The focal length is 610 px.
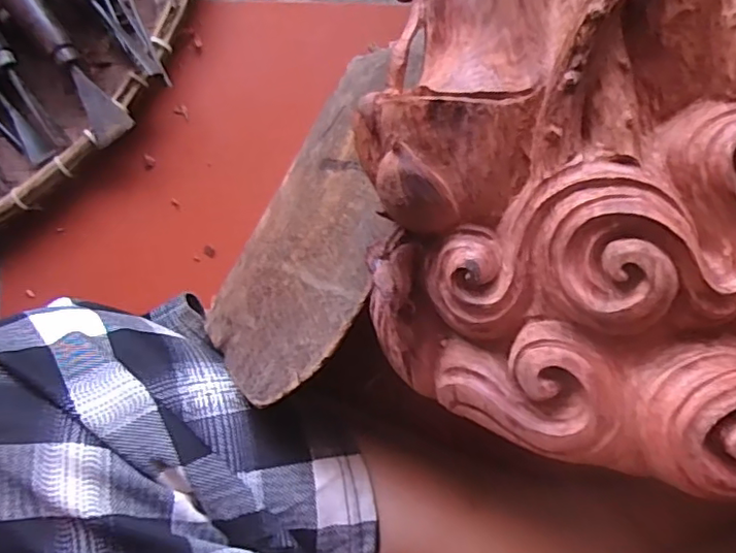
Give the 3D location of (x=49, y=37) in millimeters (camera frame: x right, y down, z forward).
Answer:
(-200, -150, 353)

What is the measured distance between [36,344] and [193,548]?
0.123 m

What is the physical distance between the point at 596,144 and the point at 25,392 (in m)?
0.260

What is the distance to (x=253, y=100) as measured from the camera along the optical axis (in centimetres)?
39.9

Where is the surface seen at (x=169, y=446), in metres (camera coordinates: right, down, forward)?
(-0.091, 0.077, 0.276)

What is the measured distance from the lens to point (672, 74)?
189mm

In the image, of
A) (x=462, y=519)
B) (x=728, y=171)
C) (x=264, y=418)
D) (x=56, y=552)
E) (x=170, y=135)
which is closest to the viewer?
(x=728, y=171)

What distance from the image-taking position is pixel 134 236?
392 mm

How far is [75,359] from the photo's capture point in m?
0.284

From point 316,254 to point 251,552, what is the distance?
0.141 metres

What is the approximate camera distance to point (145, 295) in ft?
1.335

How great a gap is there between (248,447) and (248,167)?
0.623 ft

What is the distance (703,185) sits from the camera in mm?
185

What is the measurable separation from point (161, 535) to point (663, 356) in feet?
0.686

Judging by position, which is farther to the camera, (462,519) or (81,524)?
(462,519)

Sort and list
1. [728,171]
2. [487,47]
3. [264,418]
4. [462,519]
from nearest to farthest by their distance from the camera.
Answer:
[728,171]
[487,47]
[264,418]
[462,519]

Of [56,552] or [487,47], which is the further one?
[56,552]

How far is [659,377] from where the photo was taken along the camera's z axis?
19.8 cm

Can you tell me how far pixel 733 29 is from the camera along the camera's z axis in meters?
0.176

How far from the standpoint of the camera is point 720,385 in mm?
193

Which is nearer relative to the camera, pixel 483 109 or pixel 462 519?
pixel 483 109

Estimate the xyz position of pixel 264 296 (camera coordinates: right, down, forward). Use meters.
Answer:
(-0.055, 0.010, 0.316)

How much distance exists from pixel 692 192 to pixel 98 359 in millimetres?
256
